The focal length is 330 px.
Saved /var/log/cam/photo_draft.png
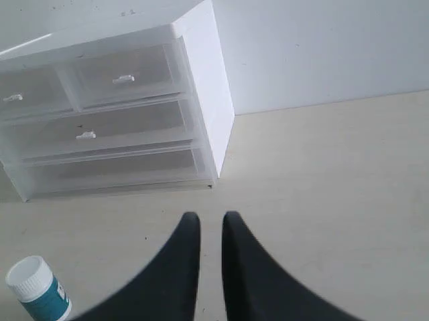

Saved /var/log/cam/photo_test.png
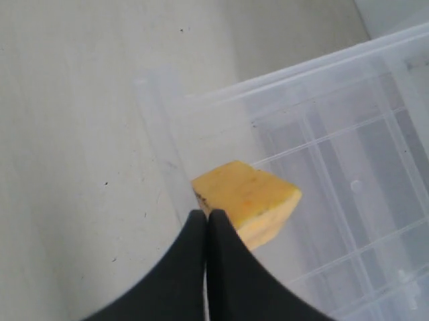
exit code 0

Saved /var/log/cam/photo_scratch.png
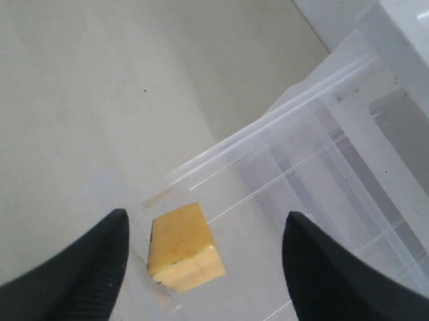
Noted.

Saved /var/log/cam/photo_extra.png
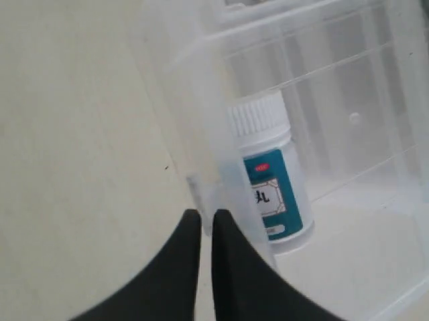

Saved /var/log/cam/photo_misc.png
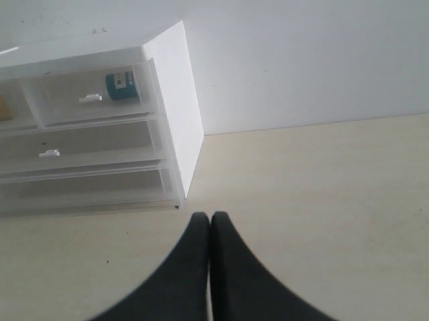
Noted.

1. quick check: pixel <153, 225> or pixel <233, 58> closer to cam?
pixel <153, 225>
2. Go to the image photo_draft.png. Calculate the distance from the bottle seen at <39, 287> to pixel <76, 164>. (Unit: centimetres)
approximately 24.4 cm
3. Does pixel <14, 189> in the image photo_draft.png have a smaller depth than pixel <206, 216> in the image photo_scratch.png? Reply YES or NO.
NO
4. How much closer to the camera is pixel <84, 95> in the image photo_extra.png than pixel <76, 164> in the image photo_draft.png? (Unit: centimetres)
27.1 cm
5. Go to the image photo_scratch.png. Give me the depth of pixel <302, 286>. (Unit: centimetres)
approximately 10.2 cm
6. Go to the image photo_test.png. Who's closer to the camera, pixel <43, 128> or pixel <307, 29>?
pixel <43, 128>
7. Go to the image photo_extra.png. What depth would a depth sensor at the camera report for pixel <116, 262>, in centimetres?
approximately 26.3 cm
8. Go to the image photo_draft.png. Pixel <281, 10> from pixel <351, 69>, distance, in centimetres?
approximately 16.0 cm
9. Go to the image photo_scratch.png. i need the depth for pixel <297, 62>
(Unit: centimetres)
approximately 47.4 cm
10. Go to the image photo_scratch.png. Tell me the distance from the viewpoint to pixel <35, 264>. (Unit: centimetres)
approximately 28.4 cm
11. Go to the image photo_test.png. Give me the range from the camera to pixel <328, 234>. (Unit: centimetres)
approximately 31.8 cm
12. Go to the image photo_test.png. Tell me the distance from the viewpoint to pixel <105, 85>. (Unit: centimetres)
approximately 30.0 cm
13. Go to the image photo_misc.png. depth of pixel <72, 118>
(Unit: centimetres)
approximately 43.3 cm
